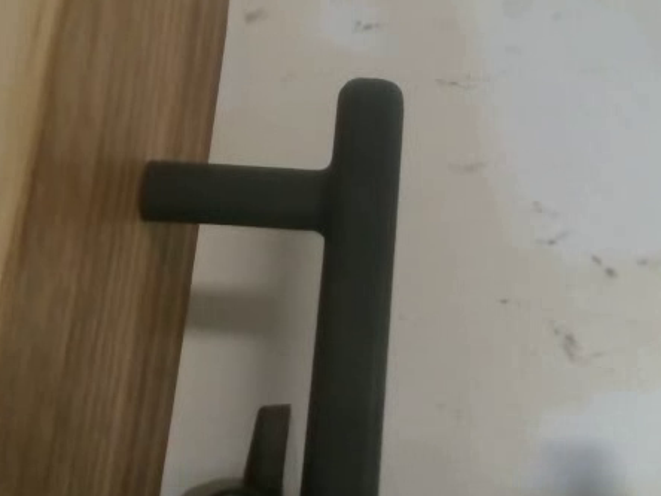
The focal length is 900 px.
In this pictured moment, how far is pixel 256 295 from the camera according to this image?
0.837 feet

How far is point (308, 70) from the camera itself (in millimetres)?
279

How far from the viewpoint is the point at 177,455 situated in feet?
0.79

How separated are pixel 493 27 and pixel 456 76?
2.0 centimetres

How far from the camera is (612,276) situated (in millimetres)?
250

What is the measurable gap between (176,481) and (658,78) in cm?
18.1

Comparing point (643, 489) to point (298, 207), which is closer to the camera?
point (298, 207)

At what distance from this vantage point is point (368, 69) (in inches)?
10.93

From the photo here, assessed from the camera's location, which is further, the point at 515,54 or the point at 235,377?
the point at 515,54

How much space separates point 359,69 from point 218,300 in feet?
0.28

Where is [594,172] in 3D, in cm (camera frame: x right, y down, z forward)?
(7.6, -2.2, 26.1)

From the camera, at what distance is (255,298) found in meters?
0.26

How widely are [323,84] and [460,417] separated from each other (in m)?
0.11

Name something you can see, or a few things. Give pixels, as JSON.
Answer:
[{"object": "handle bar", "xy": [350, 303]}]

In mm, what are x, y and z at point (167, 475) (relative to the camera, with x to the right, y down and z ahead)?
(-43, 61, 239)

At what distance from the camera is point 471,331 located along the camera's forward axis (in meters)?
0.25

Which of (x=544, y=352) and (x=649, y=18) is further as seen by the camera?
(x=649, y=18)

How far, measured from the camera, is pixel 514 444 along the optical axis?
23.6 centimetres
